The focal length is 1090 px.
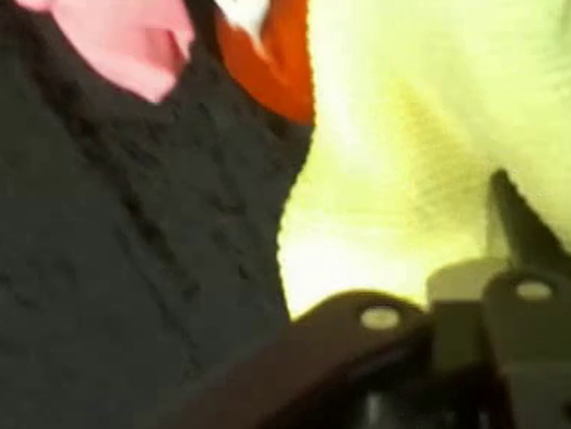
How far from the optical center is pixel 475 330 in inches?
4.94

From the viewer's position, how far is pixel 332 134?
163mm

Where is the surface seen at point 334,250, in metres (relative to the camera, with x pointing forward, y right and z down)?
(0.165, 0.008, 0.005)

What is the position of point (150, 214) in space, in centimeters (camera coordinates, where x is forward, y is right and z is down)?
(42.5, -5.1, -0.1)

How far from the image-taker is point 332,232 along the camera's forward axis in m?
0.17

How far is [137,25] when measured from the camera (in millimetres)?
259

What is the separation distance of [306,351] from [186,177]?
29.7 centimetres

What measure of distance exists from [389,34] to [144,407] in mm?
356

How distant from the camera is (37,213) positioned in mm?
443

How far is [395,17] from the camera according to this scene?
0.493 feet

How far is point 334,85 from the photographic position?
0.16 m

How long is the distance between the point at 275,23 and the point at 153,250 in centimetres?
19.1

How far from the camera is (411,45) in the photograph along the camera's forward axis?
0.494 ft

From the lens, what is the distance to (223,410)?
0.11 meters

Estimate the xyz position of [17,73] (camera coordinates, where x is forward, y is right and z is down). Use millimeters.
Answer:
(409, -99, -53)

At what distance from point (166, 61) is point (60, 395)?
26.3 centimetres

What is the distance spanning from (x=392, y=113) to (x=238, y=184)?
249 millimetres
